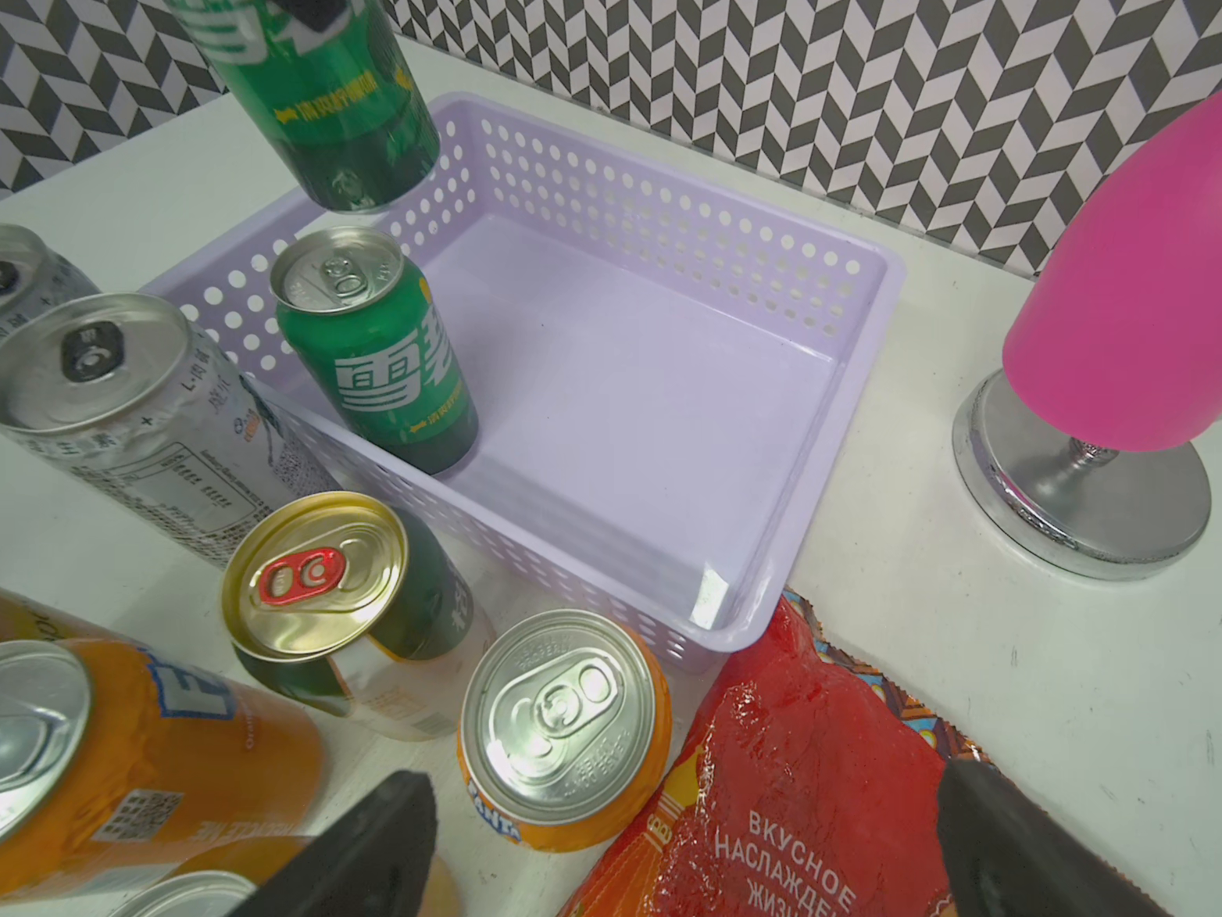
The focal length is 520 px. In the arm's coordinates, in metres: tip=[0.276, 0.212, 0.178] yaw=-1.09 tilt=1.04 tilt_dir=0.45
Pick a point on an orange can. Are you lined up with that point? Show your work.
Orange can: at (64, 767)
Spot straight below the gripper: (634, 822)
Offset right in the image: about -0.152 m
Offset up in the image: about 0.006 m
Image right, in the arm's axes = (cos(yaw), sin(yaw)) = (cos(-1.09), sin(-1.09)) = (0.462, -0.887)
Image up, in the arm's axes = (-sin(yaw), cos(yaw)) = (0.887, 0.462)
Move = offset right * image right + offset up * image up = -0.152 * (0.462, -0.887) + 0.006 * (0.887, 0.462) = (-0.065, 0.138) m
New position = tip + move = (0.276, 0.212) + (-0.065, 0.138) = (0.211, 0.350) m
Distance to move = sqrt((-0.065)^2 + 0.138^2) = 0.153 m
Lined up (within 0.02 m)? 0.153 >= 0.02, so no
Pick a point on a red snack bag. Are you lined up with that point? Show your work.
Red snack bag: at (783, 832)
Spot straight below the gripper: (634, 822)
Offset right in the image: about 0.055 m
Offset up in the image: about -0.004 m
Image right, in the arm's axes = (cos(yaw), sin(yaw)) = (cos(-1.09), sin(-1.09)) = (0.462, -0.887)
Image up, in the arm's axes = (-sin(yaw), cos(yaw)) = (0.887, 0.462)
Move = offset right * image right + offset up * image up = 0.055 * (0.462, -0.887) + (-0.004) * (0.887, 0.462) = (0.022, -0.051) m
New position = tip + move = (0.276, 0.212) + (0.022, -0.051) = (0.298, 0.161) m
Distance to move = sqrt(0.022^2 + (-0.051)^2) = 0.056 m
Lined up (within 0.02 m)? 0.056 >= 0.02, so no
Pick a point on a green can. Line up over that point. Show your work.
Green can: at (356, 314)
Spot straight below the gripper: (634, 822)
Offset right in the image: about -0.127 m
Offset up in the image: about 0.168 m
Image right, in the arm's axes = (cos(yaw), sin(yaw)) = (cos(-1.09), sin(-1.09)) = (0.462, -0.887)
Image up, in the arm's axes = (-sin(yaw), cos(yaw)) = (0.887, 0.462)
Move = offset right * image right + offset up * image up = -0.127 * (0.462, -0.887) + 0.168 * (0.887, 0.462) = (0.090, 0.190) m
New position = tip + move = (0.276, 0.212) + (0.090, 0.190) = (0.366, 0.402) m
Distance to move = sqrt(0.090^2 + 0.190^2) = 0.210 m
Lined up before the move (within 0.02 m)? 0.210 >= 0.02, so no
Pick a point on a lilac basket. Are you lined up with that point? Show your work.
Lilac basket: at (663, 320)
Spot straight below the gripper: (634, 822)
Offset right in the image: about 0.015 m
Offset up in the image: about 0.286 m
Image right, in the arm's axes = (cos(yaw), sin(yaw)) = (cos(-1.09), sin(-1.09)) = (0.462, -0.887)
Image up, in the arm's axes = (-sin(yaw), cos(yaw)) = (0.887, 0.462)
Move = offset right * image right + offset up * image up = 0.015 * (0.462, -0.887) + 0.286 * (0.887, 0.462) = (0.261, 0.119) m
New position = tip + move = (0.276, 0.212) + (0.261, 0.119) = (0.537, 0.331) m
Distance to move = sqrt(0.261^2 + 0.119^2) = 0.287 m
Lined up (within 0.02 m)? 0.287 >= 0.02, so no
